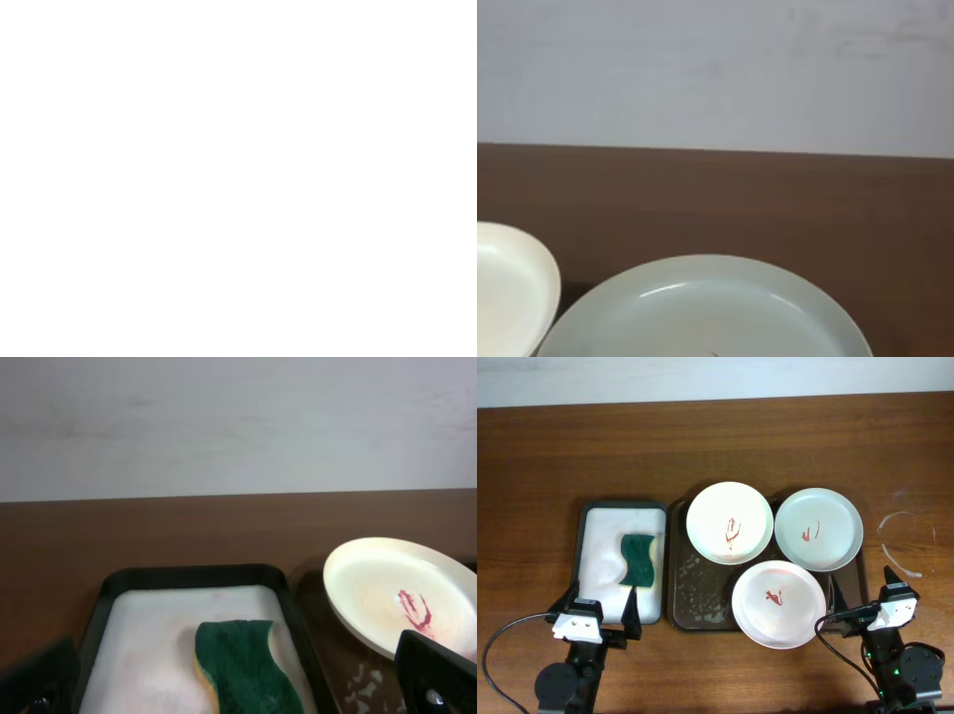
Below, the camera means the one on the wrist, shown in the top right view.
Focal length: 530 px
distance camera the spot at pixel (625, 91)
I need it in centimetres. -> 63 centimetres
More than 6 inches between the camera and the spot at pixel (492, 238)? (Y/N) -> Y
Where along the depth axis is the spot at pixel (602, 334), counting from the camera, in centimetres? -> 33 centimetres
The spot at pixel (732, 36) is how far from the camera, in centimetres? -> 59 centimetres
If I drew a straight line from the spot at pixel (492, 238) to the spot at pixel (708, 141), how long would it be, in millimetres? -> 307 millimetres
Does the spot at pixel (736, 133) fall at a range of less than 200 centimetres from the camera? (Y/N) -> Y
